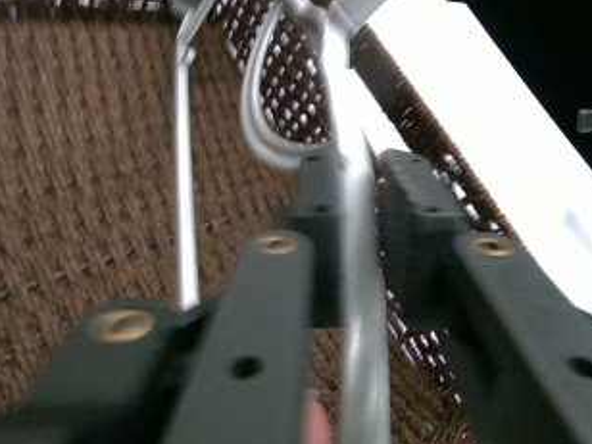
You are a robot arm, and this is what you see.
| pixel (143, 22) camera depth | 320mm |
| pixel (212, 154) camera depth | 291mm |
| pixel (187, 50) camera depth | 328mm |
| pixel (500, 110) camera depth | 571mm |
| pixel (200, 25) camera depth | 348mm |
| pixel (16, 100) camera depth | 245mm |
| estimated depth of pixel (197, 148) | 288mm |
